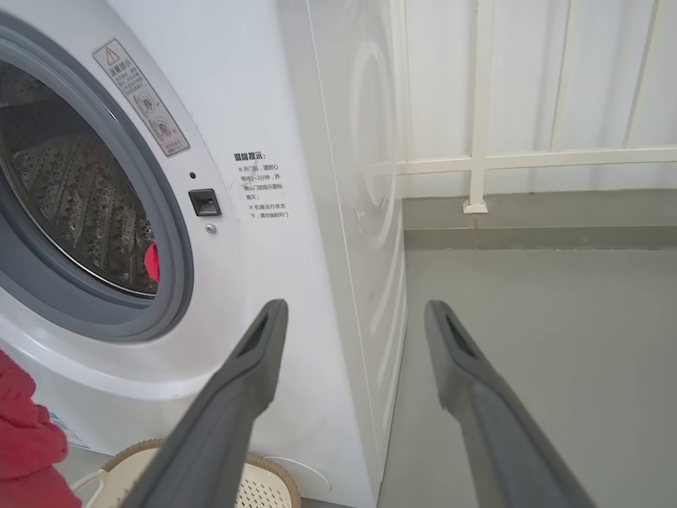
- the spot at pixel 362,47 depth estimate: 0.37 m
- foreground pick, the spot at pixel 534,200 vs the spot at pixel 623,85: the spot at pixel 623,85
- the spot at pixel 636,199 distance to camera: 1.08 m
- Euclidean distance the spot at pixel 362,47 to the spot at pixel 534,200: 1.05 m
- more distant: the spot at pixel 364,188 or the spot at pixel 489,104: the spot at pixel 489,104
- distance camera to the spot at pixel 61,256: 0.49 m
